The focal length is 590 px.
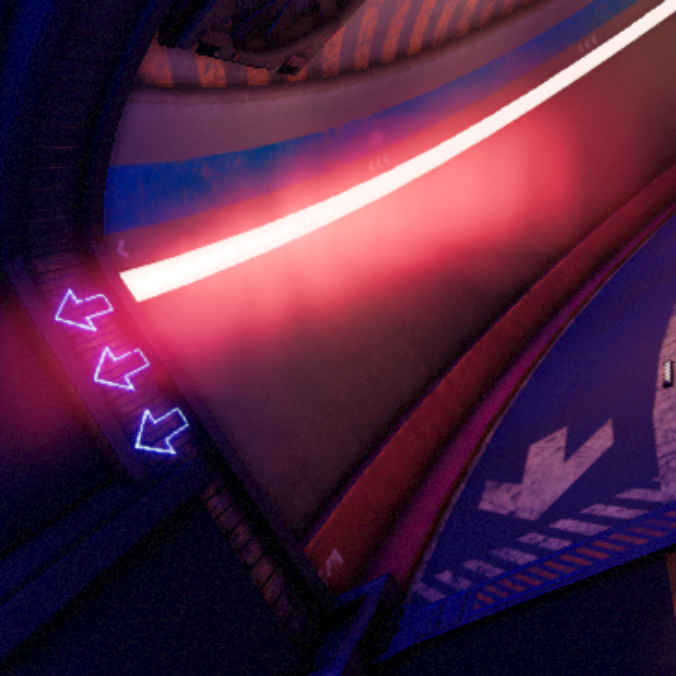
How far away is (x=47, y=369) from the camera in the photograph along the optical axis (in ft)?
33.8

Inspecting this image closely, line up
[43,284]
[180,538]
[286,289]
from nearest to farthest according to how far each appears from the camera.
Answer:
[180,538]
[43,284]
[286,289]

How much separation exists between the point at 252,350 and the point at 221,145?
573cm

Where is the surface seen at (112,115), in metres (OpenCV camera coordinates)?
(-4.58, -4.50, 11.03)

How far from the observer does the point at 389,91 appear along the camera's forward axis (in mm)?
21980

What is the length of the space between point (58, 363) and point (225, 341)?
17.1 feet

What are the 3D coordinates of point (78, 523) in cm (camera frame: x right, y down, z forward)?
(-397, 272, 922)

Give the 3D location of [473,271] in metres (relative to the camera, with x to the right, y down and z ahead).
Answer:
(5.27, -2.84, 24.09)

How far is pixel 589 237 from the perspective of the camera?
27.3 meters

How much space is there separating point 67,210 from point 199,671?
8.47 m

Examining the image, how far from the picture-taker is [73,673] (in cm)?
806

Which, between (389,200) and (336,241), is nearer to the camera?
(336,241)

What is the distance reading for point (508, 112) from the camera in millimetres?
29062

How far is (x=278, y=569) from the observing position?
12.1m

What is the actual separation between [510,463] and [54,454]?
30.7ft

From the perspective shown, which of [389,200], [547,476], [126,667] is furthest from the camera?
[389,200]

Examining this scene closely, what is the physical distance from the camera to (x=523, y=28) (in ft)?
88.3

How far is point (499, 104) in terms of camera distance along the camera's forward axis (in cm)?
2802

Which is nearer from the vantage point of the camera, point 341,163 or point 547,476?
point 547,476

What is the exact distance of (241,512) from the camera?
12.1 meters

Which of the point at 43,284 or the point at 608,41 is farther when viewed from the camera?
the point at 608,41

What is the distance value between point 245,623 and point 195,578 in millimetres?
1127

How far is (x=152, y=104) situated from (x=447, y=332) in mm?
13224
